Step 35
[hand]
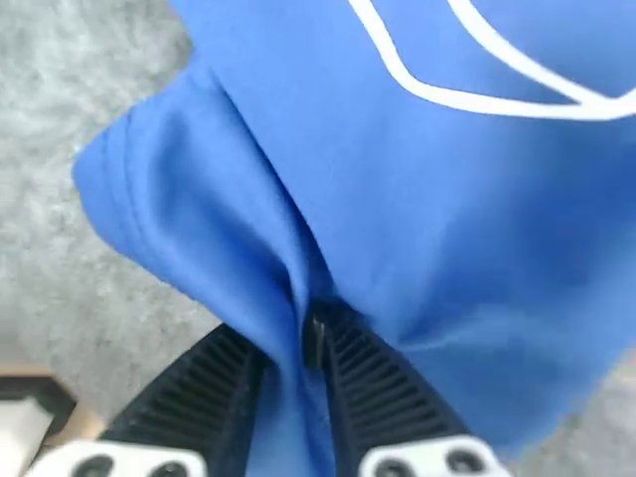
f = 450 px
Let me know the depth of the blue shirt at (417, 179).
Close to 0.11 m.

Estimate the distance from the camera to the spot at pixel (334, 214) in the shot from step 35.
About 0.11 m from the camera.

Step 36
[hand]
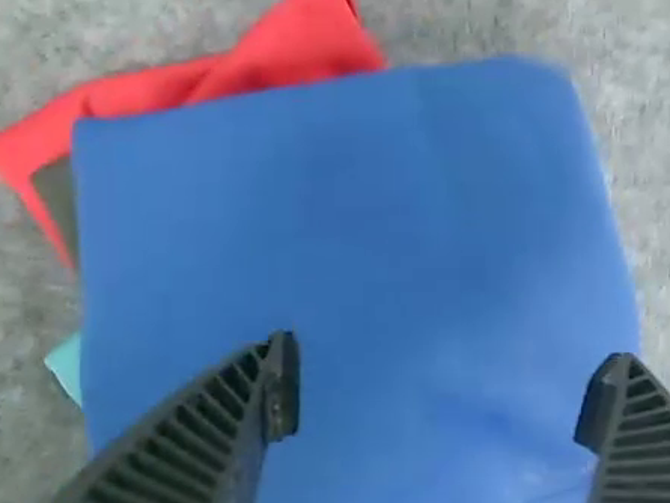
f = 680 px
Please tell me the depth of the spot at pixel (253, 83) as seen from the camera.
The camera is 0.24 m from the spot at pixel (253, 83).

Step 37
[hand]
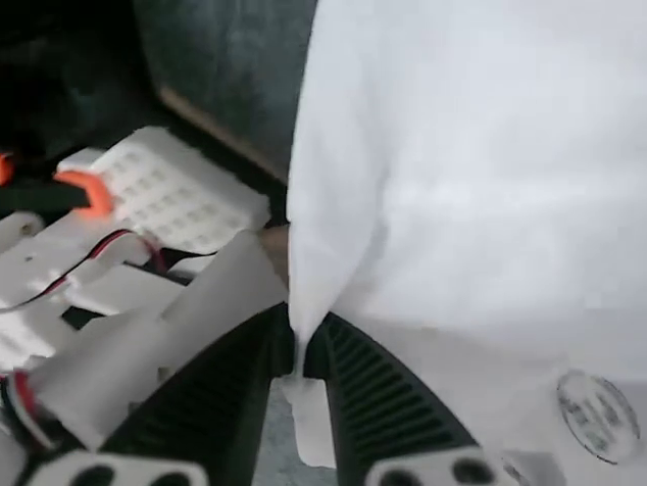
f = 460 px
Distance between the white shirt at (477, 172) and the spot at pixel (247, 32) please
0.08 m or so.

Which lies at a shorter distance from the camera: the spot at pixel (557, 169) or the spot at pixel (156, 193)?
The spot at pixel (557, 169) is nearer the lens.

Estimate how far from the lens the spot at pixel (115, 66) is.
Looks like 0.17 m.

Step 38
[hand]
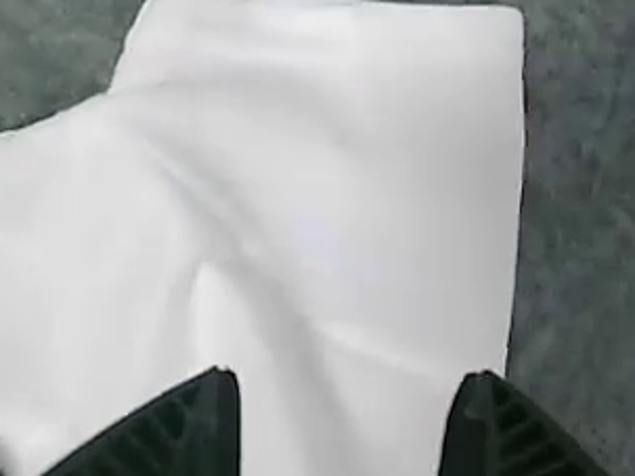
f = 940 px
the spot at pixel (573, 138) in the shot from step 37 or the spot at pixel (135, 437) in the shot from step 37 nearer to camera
Pretty sure it's the spot at pixel (135, 437) in the shot from step 37.

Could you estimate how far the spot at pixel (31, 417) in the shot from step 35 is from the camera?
Its depth is about 0.14 m.

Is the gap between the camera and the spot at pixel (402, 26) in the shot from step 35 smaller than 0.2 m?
yes

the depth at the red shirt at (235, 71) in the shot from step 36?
The depth is 0.24 m.

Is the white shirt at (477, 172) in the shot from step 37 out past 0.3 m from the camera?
no

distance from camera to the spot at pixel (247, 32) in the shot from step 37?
About 0.14 m from the camera.

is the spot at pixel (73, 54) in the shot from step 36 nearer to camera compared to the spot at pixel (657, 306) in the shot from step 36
yes

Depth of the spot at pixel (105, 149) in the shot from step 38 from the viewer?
It's about 0.25 m away.

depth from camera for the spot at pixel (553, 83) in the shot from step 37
Close to 0.11 m.

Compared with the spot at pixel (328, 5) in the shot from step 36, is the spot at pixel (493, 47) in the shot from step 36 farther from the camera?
yes

